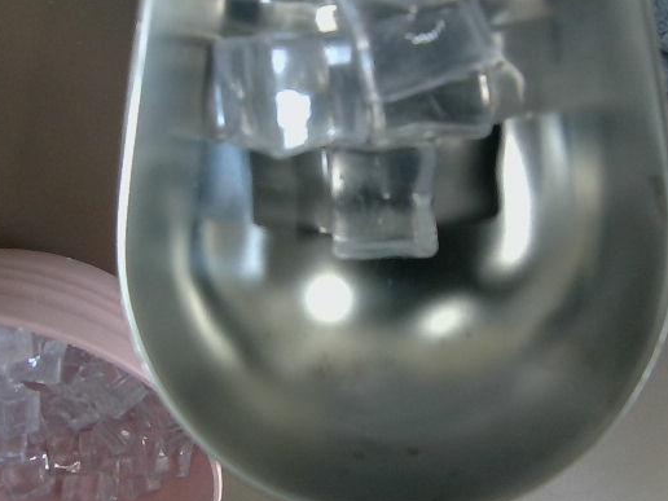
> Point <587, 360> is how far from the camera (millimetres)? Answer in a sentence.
From the viewpoint of this photo, point <587, 360> is 174 millimetres away.
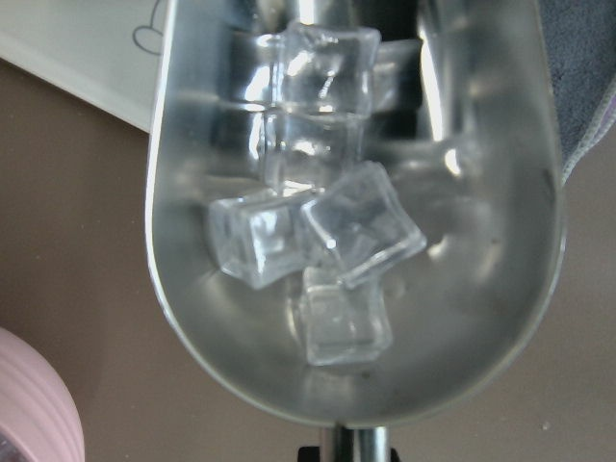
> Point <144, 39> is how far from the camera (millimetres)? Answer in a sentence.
From the viewpoint of this photo, point <144, 39> is 233 millimetres away.
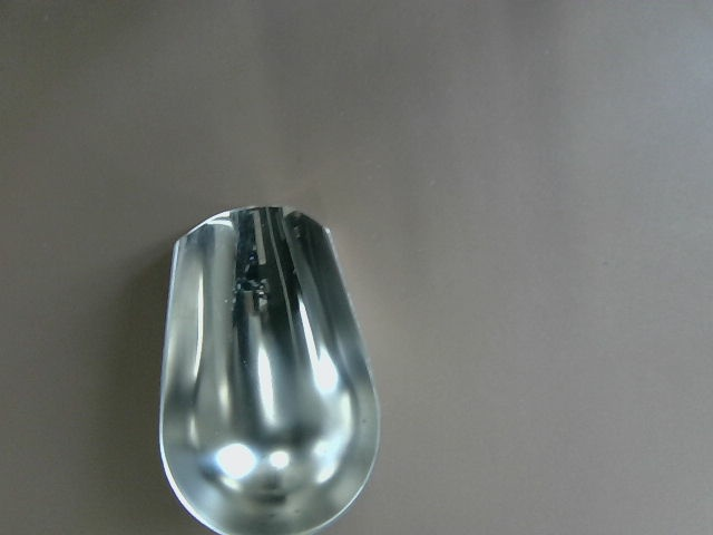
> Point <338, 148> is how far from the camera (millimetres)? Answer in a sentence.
From the viewpoint of this photo, point <338, 148> is 246 millimetres away.
